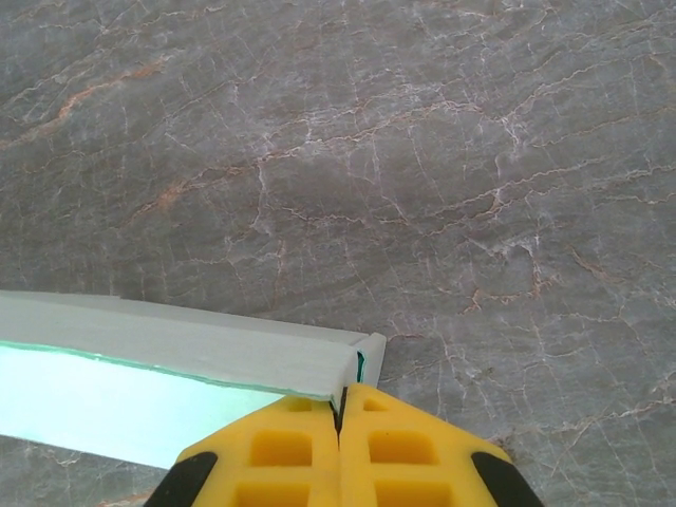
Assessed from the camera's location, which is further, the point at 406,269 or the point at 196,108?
the point at 196,108

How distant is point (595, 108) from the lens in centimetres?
22.8

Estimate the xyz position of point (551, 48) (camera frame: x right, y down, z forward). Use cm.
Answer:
(12.4, -11.9, 24.1)

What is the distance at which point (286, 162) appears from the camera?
9.88 inches

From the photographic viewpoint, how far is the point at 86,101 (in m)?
0.289

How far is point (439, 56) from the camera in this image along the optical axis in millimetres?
252

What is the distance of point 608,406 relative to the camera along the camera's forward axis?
0.192 metres

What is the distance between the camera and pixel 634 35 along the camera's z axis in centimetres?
23.5

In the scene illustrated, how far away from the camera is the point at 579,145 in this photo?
22.4 centimetres

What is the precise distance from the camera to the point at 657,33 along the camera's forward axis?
233mm

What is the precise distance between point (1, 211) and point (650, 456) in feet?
1.312

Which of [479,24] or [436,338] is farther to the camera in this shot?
[479,24]

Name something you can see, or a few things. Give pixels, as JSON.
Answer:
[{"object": "paper box", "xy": [158, 343]}]

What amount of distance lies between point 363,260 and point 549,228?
99mm

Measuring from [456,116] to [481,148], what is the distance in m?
0.024

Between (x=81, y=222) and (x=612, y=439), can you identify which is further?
(x=81, y=222)

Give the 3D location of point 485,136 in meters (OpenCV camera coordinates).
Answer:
(0.081, -0.064, 0.234)

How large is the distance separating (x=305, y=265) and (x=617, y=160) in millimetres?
178
